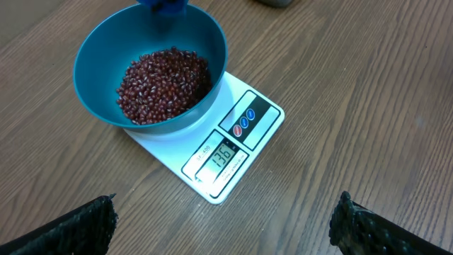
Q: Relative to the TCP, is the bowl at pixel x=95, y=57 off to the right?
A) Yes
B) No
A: B)
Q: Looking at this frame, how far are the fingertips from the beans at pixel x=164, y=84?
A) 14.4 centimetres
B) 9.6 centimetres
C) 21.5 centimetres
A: C)
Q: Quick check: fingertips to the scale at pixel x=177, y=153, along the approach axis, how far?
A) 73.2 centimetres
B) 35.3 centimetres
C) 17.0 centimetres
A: C)
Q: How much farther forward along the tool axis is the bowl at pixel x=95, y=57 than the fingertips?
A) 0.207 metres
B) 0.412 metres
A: A)
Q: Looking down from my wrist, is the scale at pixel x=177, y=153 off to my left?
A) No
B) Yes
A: B)
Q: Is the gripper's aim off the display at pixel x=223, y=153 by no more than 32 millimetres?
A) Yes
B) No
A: B)
